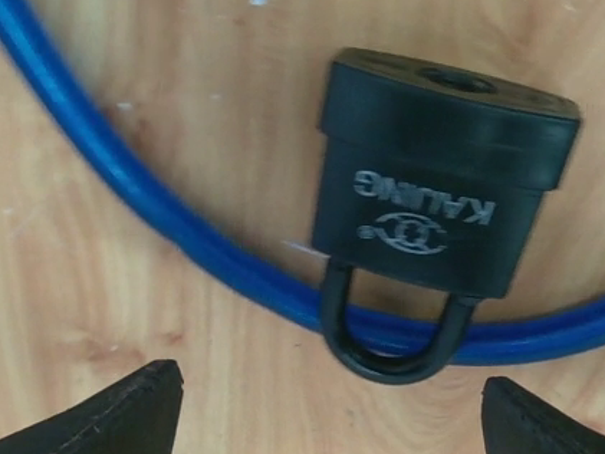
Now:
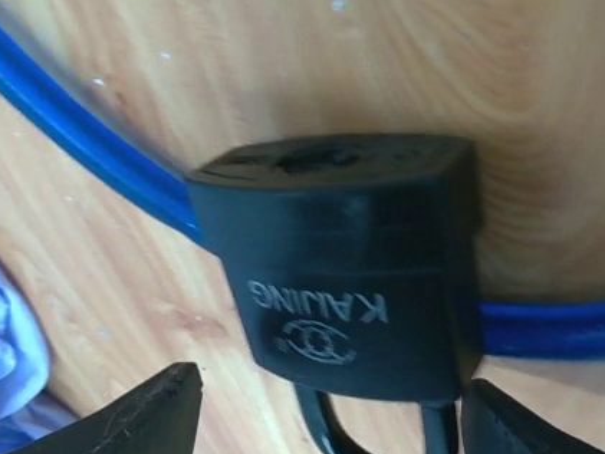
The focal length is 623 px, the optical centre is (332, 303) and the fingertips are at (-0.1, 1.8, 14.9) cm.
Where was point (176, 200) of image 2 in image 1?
[178, 216]
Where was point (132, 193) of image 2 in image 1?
[132, 200]
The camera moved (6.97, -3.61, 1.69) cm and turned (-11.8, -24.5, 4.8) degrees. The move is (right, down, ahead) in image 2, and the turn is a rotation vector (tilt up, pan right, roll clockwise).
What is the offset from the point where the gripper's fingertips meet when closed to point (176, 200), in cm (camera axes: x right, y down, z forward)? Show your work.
In image 1: (178, 216)
Lens distortion: small
Corrected for the turn = (178, 216) rotated by (11.8, 24.5, -4.8) degrees = (436, 82)
Disparity in x = 436 - 176 = 260 px
Pixels from centre = 436 - 332 = 104 px
Depth = (focal length * move right - pixels from centre * move ahead) / disparity = (623 * 6.97 - 104 * 1.69) / 260 = (4342.31 - 175.76) / 260 = 4166.55 / 260 = 16.0 cm
Right of the camera = (x - centre x) * depth / focal length = (176 - 332) * 16.0 / 623 = -4.0 cm
Down from the camera = (y - centre y) * depth / focal length = (200 - 303) * 16.0 / 623 = -2.6 cm
From the fingertips = (right, down, depth) - fingertips = (-4.0, -2.6, 16.0) - (-0.1, 1.8, 14.9) = (-3.9, -4.4, 1.1) cm
Between the fingers? no
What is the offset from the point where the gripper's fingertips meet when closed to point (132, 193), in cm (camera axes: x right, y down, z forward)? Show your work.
In image 1: (132, 200)
Lens distortion: small
Corrected for the turn = (132, 200) rotated by (11.8, 24.5, -4.8) degrees = (389, 74)
Disparity in x = 389 - 132 = 257 px
Pixels from centre = 389 - 332 = 57 px
Depth = (focal length * move right - pixels from centre * move ahead) / disparity = (623 * 6.97 - 57 * 1.69) / 257 = (4342.31 - 96.33) / 257 = 4245.98 / 257 = 16.5 cm
Right of the camera = (x - centre x) * depth / focal length = (132 - 332) * 16.5 / 623 = -5.3 cm
Down from the camera = (y - centre y) * depth / focal length = (193 - 303) * 16.5 / 623 = -2.9 cm
From the fingertips = (right, down, depth) - fingertips = (-5.3, -2.9, 16.5) - (-0.1, 1.8, 14.9) = (-5.2, -4.7, 1.6) cm
Between the fingers? no
